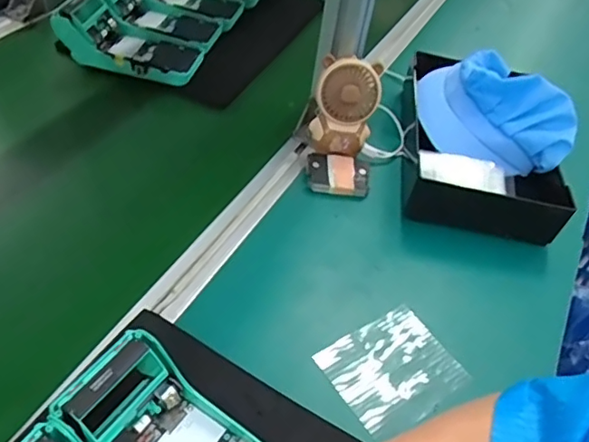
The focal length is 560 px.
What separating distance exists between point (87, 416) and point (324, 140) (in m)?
0.374

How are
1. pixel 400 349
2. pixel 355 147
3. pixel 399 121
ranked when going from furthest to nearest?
pixel 399 121 > pixel 355 147 > pixel 400 349

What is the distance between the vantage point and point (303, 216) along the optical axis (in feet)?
1.866

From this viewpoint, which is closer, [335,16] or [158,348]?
[158,348]

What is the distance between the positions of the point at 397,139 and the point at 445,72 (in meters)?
0.094

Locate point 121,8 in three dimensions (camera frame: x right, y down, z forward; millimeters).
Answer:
(-225, -276, 730)

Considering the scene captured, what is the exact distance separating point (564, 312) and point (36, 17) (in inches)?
29.10

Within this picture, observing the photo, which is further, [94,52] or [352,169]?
[94,52]

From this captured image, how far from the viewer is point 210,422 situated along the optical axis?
1.305 feet

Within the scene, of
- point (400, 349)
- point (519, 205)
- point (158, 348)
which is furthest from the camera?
point (519, 205)

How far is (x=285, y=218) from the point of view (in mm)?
560

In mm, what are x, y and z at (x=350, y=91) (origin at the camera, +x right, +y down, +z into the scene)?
(58, -136, 589)

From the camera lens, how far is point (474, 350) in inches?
20.31

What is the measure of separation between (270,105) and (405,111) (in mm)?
166

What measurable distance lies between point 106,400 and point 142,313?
0.118 meters

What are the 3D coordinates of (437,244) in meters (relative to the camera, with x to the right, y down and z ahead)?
(0.147, 0.024, 0.576)

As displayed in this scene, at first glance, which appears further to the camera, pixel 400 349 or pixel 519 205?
pixel 519 205

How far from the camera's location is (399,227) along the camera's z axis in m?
0.581

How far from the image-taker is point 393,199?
0.600m

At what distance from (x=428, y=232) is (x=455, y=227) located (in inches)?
1.11

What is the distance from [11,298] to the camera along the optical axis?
0.706m

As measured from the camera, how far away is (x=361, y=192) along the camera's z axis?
0.598 meters

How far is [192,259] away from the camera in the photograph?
0.524 m
